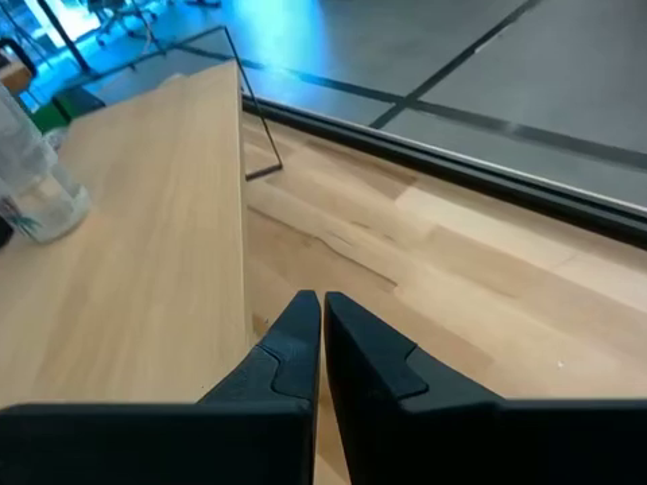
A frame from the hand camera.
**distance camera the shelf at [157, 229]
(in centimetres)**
26.2 centimetres

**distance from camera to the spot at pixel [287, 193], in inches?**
18.7 inches

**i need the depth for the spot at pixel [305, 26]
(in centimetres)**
271.8 centimetres

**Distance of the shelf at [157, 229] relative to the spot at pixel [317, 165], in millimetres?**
262 millimetres

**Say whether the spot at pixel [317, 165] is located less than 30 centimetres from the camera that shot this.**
no

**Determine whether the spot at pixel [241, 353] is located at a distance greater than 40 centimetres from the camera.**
no

